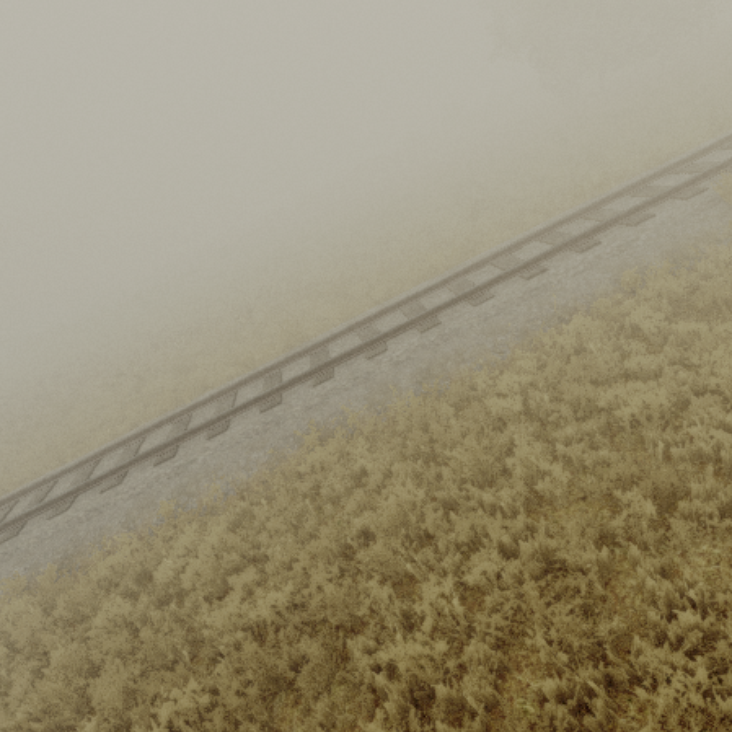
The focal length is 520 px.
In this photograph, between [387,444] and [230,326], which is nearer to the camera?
[387,444]

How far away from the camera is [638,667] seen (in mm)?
4084

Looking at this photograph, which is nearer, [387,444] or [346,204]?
[387,444]

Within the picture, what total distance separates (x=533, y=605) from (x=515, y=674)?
0.76 metres

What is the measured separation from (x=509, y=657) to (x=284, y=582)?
118 inches

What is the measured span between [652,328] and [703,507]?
3.49 metres

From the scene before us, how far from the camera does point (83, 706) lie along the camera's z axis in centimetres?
666

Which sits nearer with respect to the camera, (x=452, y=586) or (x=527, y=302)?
(x=452, y=586)

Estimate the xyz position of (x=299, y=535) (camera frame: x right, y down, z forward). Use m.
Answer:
(-0.94, 2.40, 7.53)

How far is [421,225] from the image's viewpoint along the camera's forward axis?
70.1 ft

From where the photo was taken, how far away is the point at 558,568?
5.45 meters

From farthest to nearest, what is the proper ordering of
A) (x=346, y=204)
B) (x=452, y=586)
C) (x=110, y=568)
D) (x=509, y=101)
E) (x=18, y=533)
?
(x=509, y=101) > (x=346, y=204) > (x=18, y=533) > (x=110, y=568) > (x=452, y=586)

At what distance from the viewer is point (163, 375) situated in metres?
18.6

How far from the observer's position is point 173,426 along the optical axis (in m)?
12.4

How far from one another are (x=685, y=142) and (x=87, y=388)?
23957mm

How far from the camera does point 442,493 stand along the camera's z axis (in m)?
6.89

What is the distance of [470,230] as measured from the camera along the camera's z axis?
1677 centimetres

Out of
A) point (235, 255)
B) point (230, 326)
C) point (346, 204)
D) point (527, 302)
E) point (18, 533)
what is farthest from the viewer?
point (235, 255)

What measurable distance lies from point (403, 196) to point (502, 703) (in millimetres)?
31299

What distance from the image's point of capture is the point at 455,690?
15.1 feet
